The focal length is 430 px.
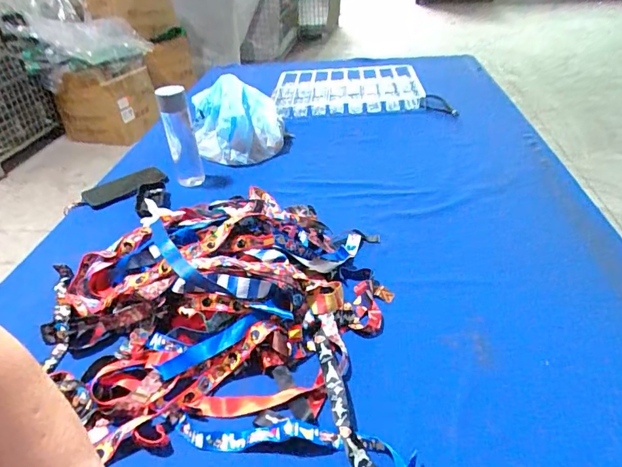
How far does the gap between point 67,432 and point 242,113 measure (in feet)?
2.471

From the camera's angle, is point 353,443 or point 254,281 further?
point 254,281

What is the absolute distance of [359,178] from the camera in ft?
2.977

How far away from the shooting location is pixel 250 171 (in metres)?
0.986

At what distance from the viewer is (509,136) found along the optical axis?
3.394 feet

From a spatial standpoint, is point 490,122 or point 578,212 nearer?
point 578,212

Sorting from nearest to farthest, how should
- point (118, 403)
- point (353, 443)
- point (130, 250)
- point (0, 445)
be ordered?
point (0, 445)
point (353, 443)
point (118, 403)
point (130, 250)

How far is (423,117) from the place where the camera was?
117.7cm

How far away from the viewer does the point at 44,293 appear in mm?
880

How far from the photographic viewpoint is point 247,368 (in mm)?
523

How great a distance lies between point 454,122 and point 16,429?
108.4 centimetres

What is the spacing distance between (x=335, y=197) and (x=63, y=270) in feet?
1.632

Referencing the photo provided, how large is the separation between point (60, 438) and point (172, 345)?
19.8 cm

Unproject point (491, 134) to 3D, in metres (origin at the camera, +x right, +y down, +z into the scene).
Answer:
(0.445, -0.245, 1.052)

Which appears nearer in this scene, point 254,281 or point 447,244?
point 254,281

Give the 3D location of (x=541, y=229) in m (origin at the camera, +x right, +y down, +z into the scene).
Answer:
(0.392, -0.006, 0.726)

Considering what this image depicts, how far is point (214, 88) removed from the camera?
42.16 inches

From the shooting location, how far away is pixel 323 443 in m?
0.437

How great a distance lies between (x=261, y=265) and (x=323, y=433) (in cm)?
21.5

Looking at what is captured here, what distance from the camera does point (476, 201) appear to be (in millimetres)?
818

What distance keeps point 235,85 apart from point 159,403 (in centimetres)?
78.8

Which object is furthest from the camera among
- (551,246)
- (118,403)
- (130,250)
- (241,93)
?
(241,93)

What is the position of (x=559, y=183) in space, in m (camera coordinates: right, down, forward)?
(0.476, -0.096, 0.816)
